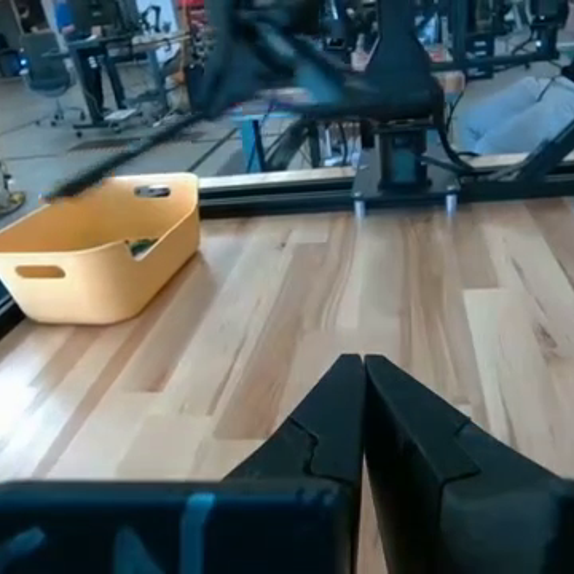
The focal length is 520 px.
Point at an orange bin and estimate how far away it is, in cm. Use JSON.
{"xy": [83, 260], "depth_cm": 41.7}
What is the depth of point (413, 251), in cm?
51.9
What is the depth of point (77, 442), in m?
0.336
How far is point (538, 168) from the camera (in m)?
0.587
